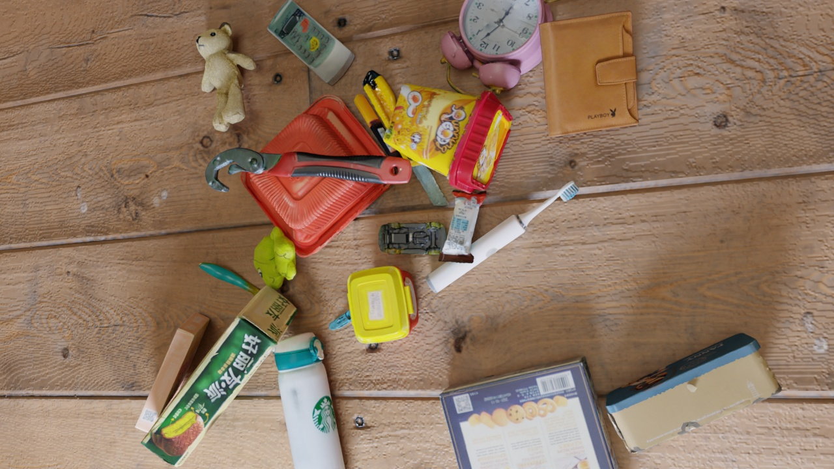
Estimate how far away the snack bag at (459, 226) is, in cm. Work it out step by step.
Edges: (469, 193), (455, 262)
Physical size across the line of sight ≈ 8.9 cm
Size in the image = √((469 − 455)² + (262 − 193)²) = 70 px
Focal length ≈ 600 px
Depth = focal length × physical size / size in the image = 600 × 8.9 / 70 = 76.3 cm
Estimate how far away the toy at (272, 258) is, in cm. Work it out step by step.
Edges: (274, 226), (274, 289)
Physical size across the line of sight ≈ 8.6 cm
Size in the image = 289 − 226 = 63 px
Depth = focal length × physical size / size in the image = 600 × 8.6 / 63 = 81.9 cm
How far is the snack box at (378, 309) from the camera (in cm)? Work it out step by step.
Edges: (381, 266), (381, 343)
Physical size across the line of sight ≈ 9.8 cm
Size in the image = 343 − 266 = 77 px
Depth = focal length × physical size / size in the image = 600 × 9.8 / 77 = 76.4 cm
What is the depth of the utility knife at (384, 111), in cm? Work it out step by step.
Edges: (367, 72), (442, 206)
Physical size across the line of sight ≈ 20.5 cm
Size in the image = √((442 − 367)² + (206 − 72)²) = 154 px
Depth = focal length × physical size / size in the image = 600 × 20.5 / 154 = 79.9 cm
